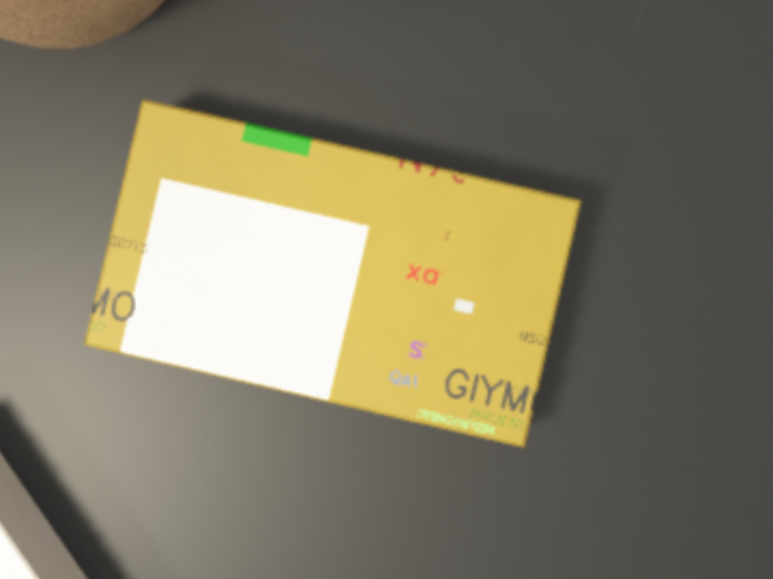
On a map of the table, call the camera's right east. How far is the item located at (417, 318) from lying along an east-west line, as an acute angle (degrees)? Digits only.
13
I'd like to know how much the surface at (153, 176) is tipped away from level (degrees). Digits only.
0
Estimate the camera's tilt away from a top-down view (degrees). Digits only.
3
